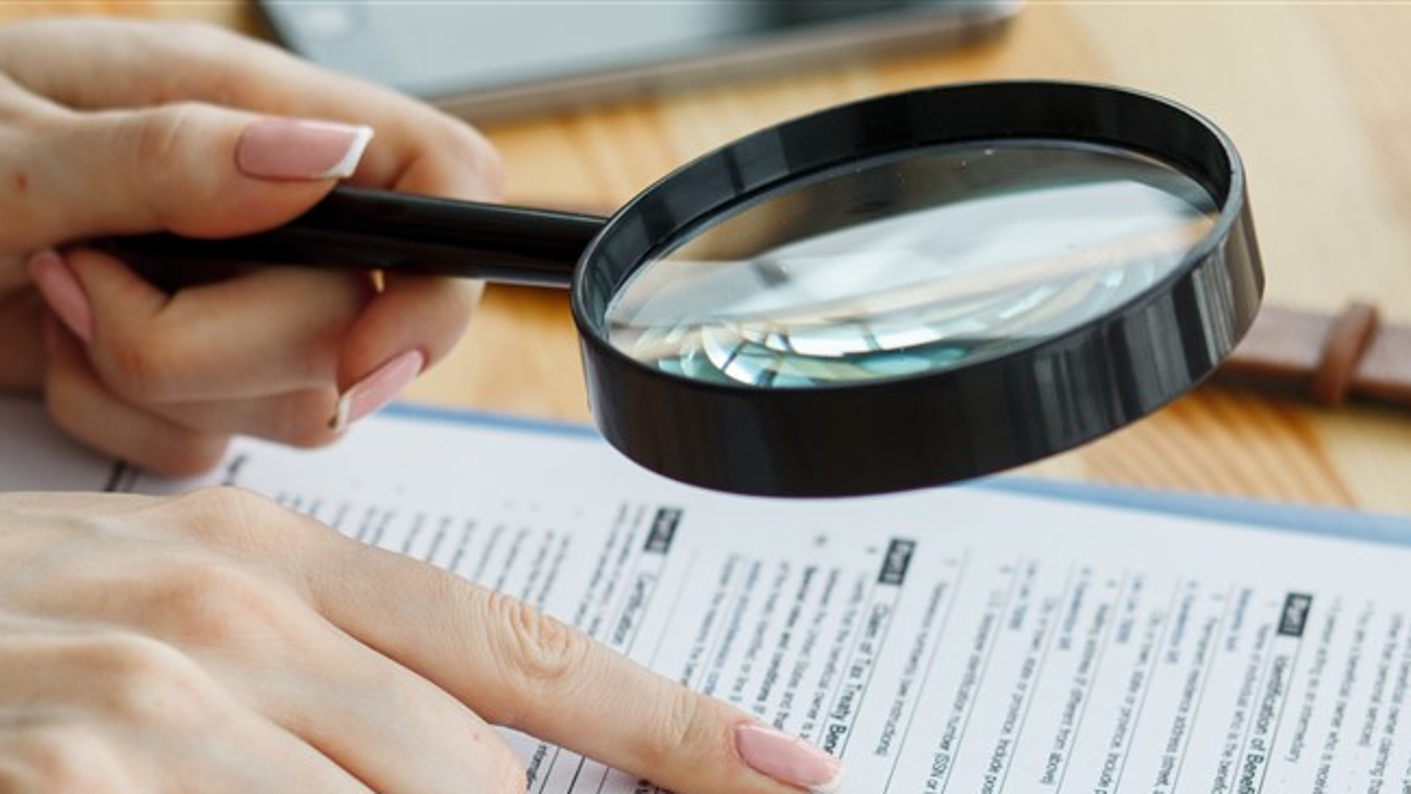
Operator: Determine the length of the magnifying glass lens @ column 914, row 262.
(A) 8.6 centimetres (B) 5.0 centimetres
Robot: (A) 8.6 centimetres
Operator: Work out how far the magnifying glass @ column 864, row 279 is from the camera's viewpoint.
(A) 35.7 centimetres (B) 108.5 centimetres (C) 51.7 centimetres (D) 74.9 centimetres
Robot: (C) 51.7 centimetres
